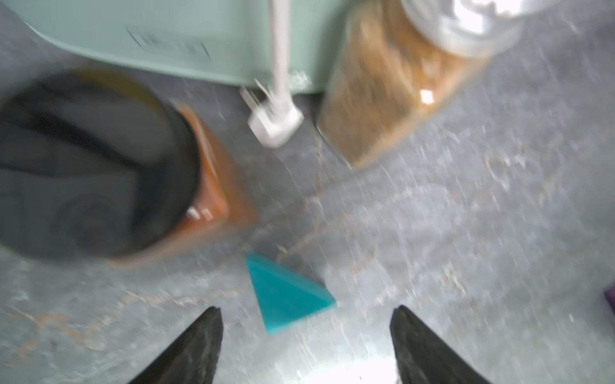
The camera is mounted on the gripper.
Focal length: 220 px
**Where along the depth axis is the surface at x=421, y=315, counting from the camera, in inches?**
About 6.1in from the camera.

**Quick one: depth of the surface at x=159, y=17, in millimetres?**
Looks like 99mm.

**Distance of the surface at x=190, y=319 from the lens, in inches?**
The camera is 5.5in from the surface at x=190, y=319.

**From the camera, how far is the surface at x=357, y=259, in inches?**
It's roughly 6.1in from the lens.

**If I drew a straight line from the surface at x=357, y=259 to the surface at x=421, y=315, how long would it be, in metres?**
It comes to 0.060m.

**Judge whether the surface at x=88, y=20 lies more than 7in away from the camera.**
No.

